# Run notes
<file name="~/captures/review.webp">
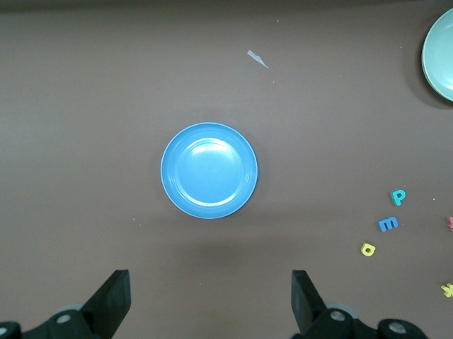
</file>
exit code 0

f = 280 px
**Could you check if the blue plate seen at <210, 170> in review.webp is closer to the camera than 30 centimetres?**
no

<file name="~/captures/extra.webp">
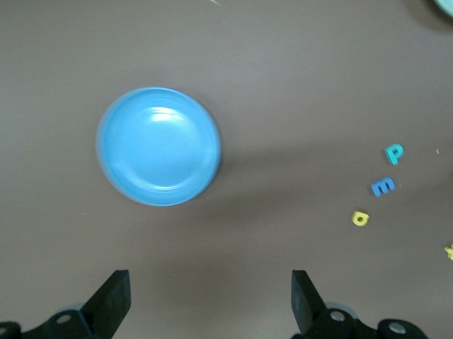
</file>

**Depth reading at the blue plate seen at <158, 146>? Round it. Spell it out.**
forty-seven centimetres

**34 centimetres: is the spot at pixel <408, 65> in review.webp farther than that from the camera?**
yes

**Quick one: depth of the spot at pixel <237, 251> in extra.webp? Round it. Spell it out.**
fifty-two centimetres

